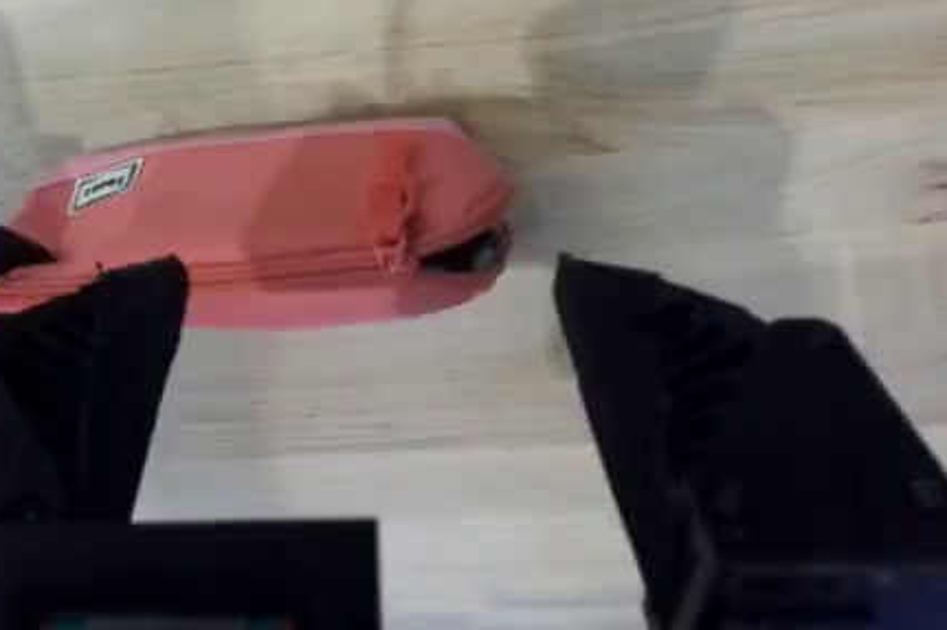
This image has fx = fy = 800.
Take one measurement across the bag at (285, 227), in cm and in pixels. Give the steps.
True span ~ 18.8 cm
Edges: (47, 246), (507, 210)
Span in pixels = sqrt((507 - 47)**2 + (246 - 210)**2) = 461 px
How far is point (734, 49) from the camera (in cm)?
33.3
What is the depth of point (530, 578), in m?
0.40
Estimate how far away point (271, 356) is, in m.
0.40
